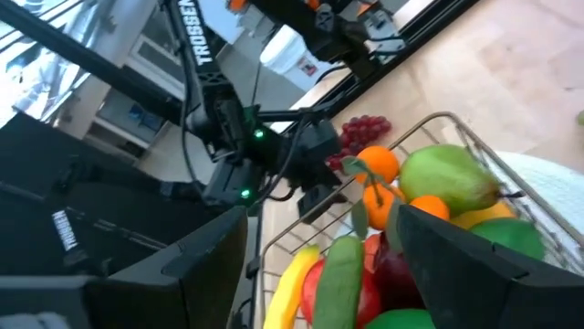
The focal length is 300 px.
Question: How far in front of the end effector tip, along its axis, is the pear near x=448, y=178?
Answer: ~0.131 meters.

Question: Shift needed to aim at the cucumber near x=339, y=280, excluding any forward motion?
Answer: 0.025 meters to the right; 0.105 meters down.

Question: Is the purple grapes near x=359, y=132 left or right of the robot hand?
Answer: Right.

Question: How far away along the pointing direction is the cucumber near x=339, y=280 from the gripper fingertips?
Answer: ~0.085 meters.

